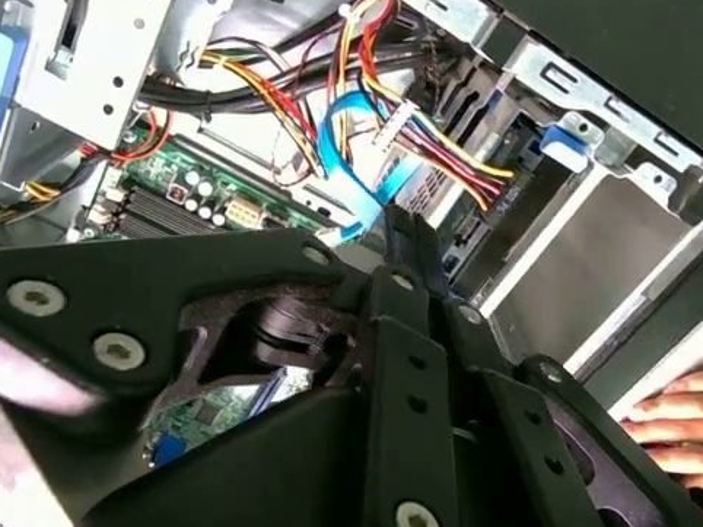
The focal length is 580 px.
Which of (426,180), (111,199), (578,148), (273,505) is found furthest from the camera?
(111,199)

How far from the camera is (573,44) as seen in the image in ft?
0.570

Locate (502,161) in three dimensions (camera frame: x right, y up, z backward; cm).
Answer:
(5.6, 3.8, -21.4)

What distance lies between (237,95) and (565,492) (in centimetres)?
26.9

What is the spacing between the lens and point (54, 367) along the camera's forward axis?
65 mm

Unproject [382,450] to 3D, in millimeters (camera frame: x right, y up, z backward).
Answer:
(4, -23, -71)

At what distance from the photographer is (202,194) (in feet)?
1.164

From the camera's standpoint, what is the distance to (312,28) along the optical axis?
12.95 inches

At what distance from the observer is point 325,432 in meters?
0.081

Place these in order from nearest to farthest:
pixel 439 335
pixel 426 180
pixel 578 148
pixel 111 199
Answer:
pixel 439 335, pixel 578 148, pixel 426 180, pixel 111 199

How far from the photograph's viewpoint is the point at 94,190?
1.195ft

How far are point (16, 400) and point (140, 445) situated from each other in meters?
0.016

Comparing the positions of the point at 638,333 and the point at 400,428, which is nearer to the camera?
the point at 400,428

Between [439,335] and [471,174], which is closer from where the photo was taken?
[439,335]

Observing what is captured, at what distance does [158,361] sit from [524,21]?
0.150 metres

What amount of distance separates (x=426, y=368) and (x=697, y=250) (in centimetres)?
16.6

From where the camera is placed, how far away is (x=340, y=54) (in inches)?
10.63

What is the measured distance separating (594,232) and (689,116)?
0.406 ft

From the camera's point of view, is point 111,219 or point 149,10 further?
point 111,219

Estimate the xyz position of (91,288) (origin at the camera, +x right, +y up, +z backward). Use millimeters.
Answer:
(-35, -3, -78)

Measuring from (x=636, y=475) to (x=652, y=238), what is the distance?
18.1 cm

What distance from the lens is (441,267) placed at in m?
0.149

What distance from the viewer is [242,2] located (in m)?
0.325
